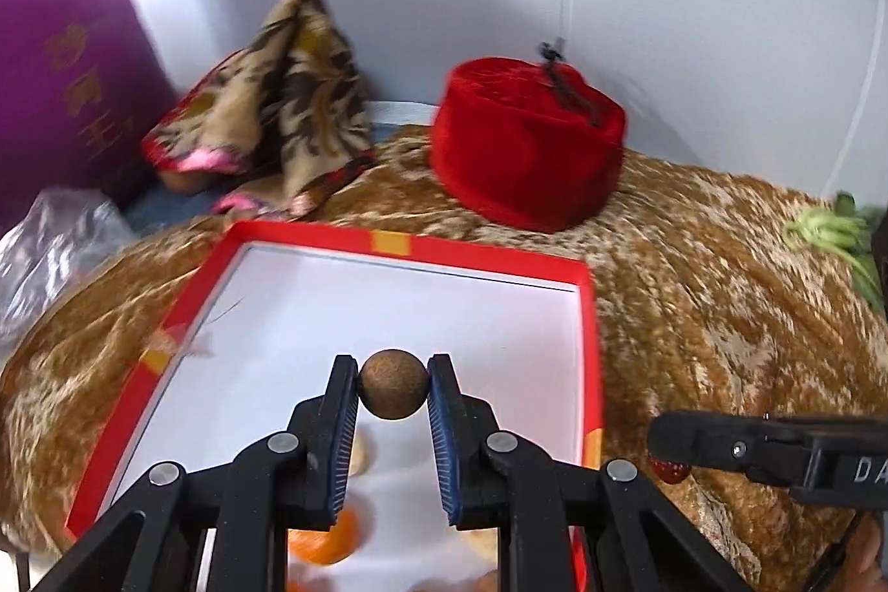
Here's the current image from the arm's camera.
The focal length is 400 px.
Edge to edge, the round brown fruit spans 2 cm.
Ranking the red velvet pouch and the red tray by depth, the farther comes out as the red velvet pouch.
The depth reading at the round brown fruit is 10 cm.
